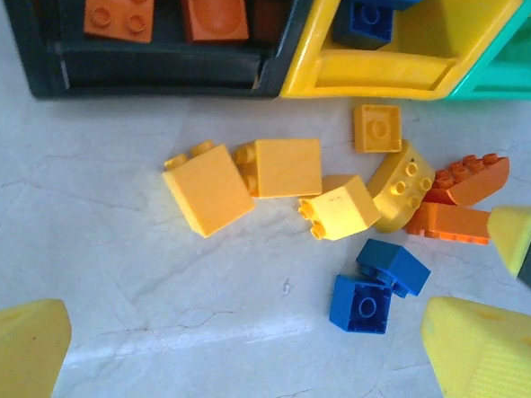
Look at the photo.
(1) Which object has the larger distance to the gripper's fingertips, the small orange lego seen at 436,220 or the yellow bin seen at 441,34?
Solution: The yellow bin.
(2) To move the yellow lego seen at 278,168 onto the spot where the yellow bin seen at 441,34 is, which way and how far in camera left/right, up/down and forward/back?
Solution: Right 105 millimetres, up 85 millimetres and forward 27 millimetres.
